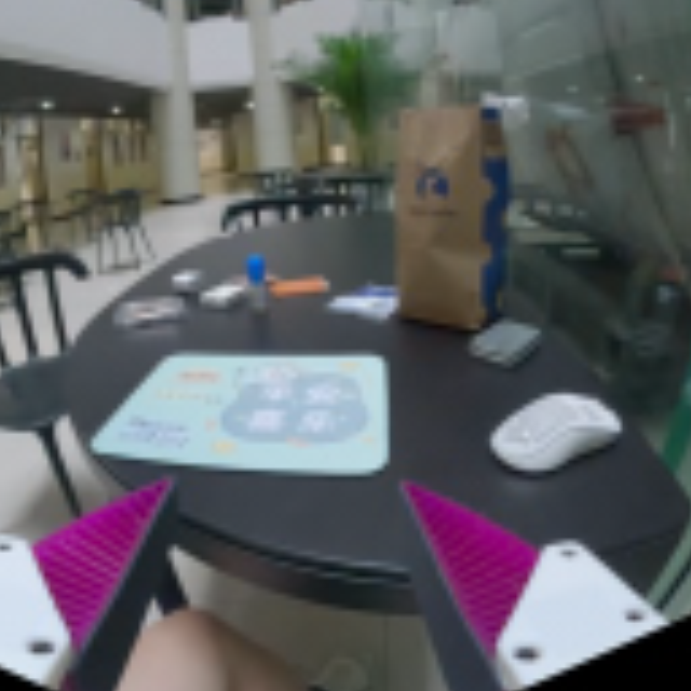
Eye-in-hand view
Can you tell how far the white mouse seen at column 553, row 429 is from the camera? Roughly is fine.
Roughly 36 centimeters from the viewpoint.
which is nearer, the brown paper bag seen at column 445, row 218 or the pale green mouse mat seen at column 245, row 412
It looks like the pale green mouse mat is nearer.
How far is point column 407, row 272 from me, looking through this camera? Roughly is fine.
Looks like 63 centimeters.
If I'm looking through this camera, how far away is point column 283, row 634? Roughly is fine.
It's about 104 centimeters away.
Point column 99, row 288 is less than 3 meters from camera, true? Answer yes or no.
no
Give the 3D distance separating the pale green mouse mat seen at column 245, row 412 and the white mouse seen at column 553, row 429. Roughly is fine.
approx 28 centimeters
